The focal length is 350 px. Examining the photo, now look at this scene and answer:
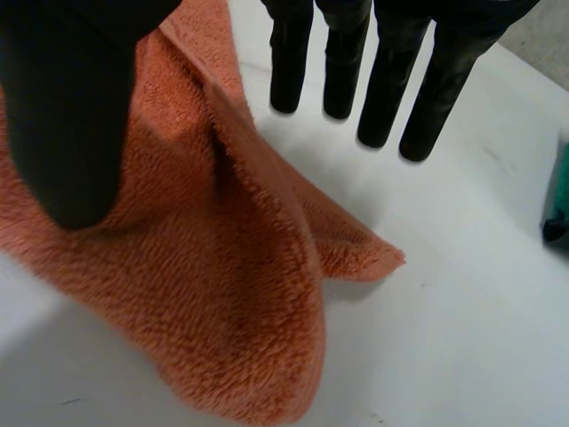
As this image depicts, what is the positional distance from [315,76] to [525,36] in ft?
1.61

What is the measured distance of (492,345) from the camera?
0.18 m

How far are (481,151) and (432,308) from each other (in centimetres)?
18.7

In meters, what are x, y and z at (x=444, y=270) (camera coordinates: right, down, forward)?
(0.093, 0.035, 0.200)

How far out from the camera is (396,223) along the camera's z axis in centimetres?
20.8

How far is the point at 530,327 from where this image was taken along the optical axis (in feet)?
0.65

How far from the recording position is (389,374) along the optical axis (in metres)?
0.15

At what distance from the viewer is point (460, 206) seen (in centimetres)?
24.3

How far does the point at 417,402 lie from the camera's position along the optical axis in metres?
0.15

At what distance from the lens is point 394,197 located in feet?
0.73

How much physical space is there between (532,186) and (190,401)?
32.4 cm

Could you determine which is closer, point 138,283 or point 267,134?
point 138,283

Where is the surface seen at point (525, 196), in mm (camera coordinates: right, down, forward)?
(203, -12, 288)

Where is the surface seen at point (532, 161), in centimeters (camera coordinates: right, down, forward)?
(23.9, -4.7, 33.1)

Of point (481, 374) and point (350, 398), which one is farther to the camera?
point (481, 374)

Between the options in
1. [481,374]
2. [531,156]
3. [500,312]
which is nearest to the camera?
[481,374]

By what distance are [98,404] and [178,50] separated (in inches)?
6.72

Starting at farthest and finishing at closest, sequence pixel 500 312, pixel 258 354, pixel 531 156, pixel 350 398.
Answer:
1. pixel 531 156
2. pixel 500 312
3. pixel 350 398
4. pixel 258 354

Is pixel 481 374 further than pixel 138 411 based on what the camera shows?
Yes

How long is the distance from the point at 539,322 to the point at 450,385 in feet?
0.29

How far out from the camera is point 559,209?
27.7 cm

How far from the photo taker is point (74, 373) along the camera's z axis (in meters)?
0.11
